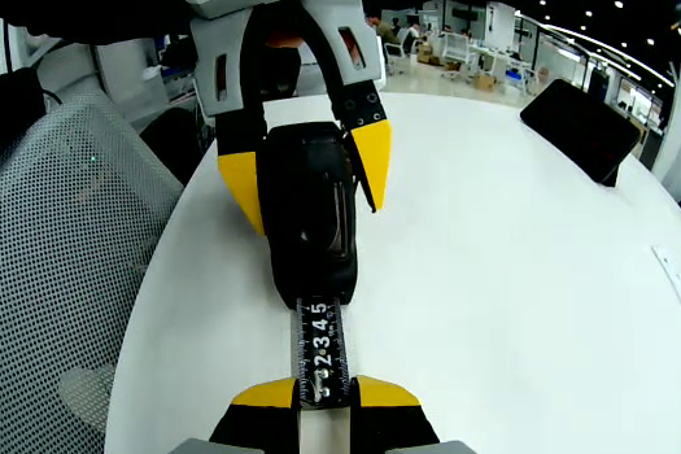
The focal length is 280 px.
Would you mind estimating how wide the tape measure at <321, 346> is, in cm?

2.3 cm, roughly.

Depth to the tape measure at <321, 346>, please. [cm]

Depth: 12.8 cm.

